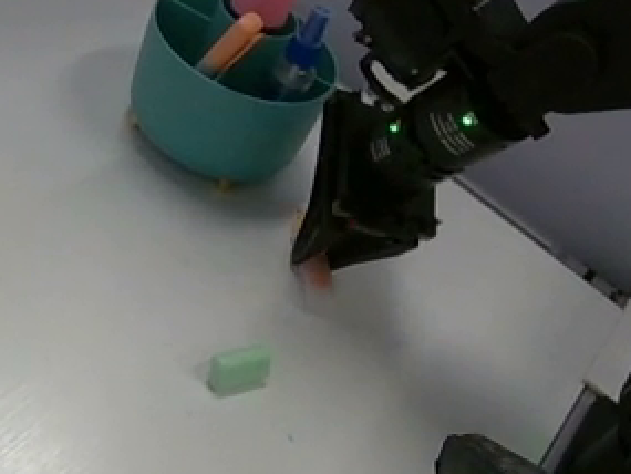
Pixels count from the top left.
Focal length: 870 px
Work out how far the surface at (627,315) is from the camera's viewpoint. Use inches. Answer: 31.5
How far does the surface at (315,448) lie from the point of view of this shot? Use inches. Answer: 21.7
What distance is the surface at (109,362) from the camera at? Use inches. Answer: 20.8
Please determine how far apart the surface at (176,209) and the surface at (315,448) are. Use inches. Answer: 8.5
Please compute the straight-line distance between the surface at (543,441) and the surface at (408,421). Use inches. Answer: 4.5
